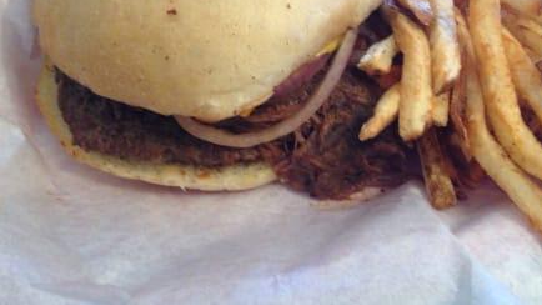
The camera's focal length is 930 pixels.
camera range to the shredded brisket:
31.1 centimetres
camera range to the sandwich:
28.2 centimetres
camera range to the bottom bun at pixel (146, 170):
30.8 centimetres
